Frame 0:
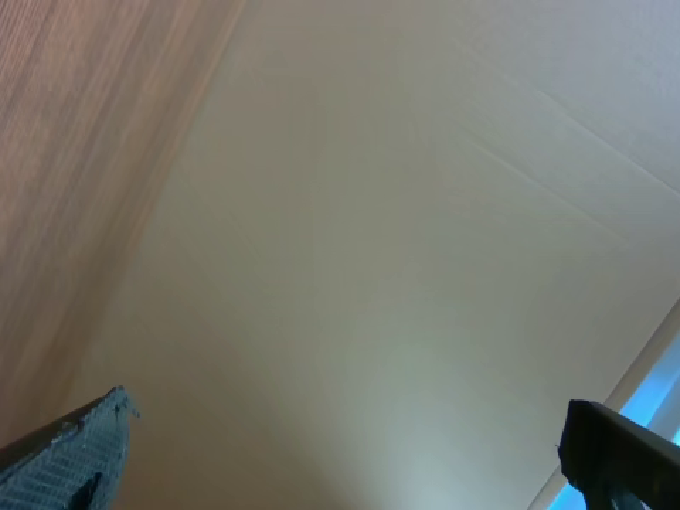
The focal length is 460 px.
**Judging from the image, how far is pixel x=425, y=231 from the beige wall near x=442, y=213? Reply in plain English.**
The vector from pixel x=425, y=231 to the beige wall near x=442, y=213 has a length of 3.3 cm.

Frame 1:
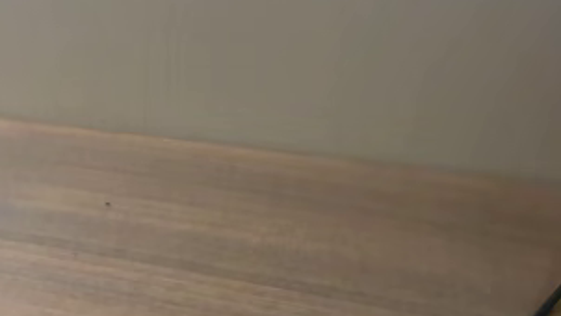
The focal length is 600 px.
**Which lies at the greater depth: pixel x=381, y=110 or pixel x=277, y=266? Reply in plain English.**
For pixel x=381, y=110 versus pixel x=277, y=266, the deeper object is pixel x=381, y=110.

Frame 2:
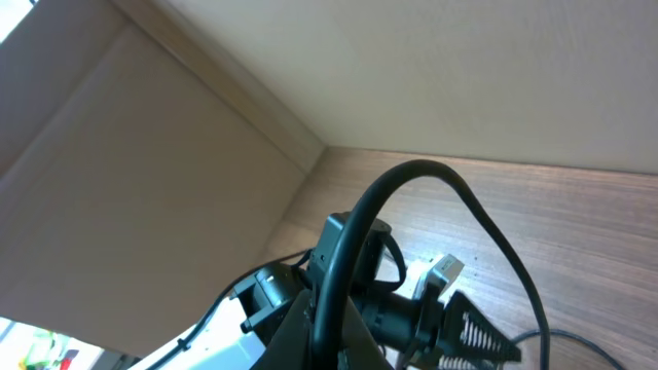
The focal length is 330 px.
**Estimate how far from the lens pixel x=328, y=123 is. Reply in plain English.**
In this image, the depth of pixel x=328, y=123 is roughly 93.5 cm.

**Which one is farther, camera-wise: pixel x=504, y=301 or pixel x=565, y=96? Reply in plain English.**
Comparing pixel x=504, y=301 with pixel x=565, y=96, the object at greater depth is pixel x=504, y=301.

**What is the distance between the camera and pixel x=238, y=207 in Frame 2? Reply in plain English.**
Along the camera's viewing axis, pixel x=238, y=207 in Frame 2 is 96.0 cm out.

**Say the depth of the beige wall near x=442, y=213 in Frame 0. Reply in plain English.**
From the lens, the beige wall near x=442, y=213 in Frame 0 is about 60.3 cm away.

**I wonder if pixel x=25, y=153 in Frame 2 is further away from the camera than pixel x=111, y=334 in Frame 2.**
no

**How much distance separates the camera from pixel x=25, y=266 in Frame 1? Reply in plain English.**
Pixel x=25, y=266 in Frame 1 sits 40.6 cm from the camera.

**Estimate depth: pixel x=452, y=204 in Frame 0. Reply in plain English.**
Pixel x=452, y=204 in Frame 0 lies at roughly 60.0 cm from the camera.

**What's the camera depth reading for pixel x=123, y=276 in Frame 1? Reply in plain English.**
The camera is separated from pixel x=123, y=276 in Frame 1 by 41.0 cm.

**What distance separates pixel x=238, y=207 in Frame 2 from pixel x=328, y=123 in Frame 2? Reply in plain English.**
The estimated distance from pixel x=328, y=123 in Frame 2 to pixel x=238, y=207 in Frame 2 is 35.1 cm.

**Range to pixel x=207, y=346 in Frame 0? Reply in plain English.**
The depth of pixel x=207, y=346 in Frame 0 is 63.0 cm.

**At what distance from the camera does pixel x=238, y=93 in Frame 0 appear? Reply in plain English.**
The camera sees pixel x=238, y=93 in Frame 0 at a depth of 56.8 cm.

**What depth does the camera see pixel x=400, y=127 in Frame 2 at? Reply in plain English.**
The depth of pixel x=400, y=127 in Frame 2 is 74.4 cm.

